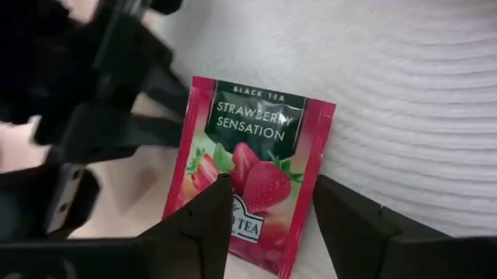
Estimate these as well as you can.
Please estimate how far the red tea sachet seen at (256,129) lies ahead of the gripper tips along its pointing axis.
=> 7 millimeters
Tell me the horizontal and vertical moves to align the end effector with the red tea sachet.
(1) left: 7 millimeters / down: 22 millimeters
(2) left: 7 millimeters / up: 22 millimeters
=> 2
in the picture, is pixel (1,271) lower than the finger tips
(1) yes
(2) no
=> 1
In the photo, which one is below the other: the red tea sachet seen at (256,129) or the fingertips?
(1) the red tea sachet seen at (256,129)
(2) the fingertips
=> 2
